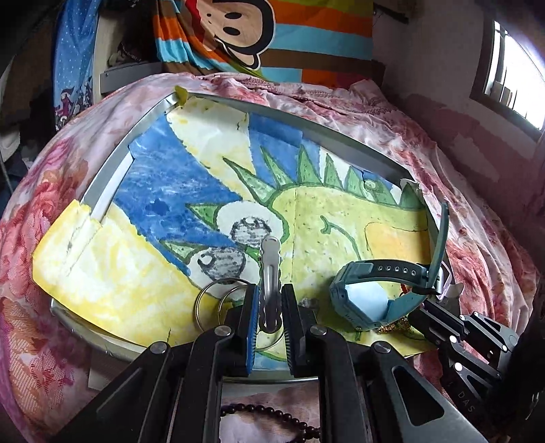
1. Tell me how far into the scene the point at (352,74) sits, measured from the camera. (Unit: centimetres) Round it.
105 centimetres
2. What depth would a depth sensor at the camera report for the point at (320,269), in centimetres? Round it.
16 centimetres
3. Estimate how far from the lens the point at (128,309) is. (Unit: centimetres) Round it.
10 centimetres
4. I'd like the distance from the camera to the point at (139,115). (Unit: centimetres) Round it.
21 centimetres
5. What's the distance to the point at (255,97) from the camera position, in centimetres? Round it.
39 centimetres
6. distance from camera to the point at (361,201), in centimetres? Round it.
23 centimetres
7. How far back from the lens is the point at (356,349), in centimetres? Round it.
7 centimetres
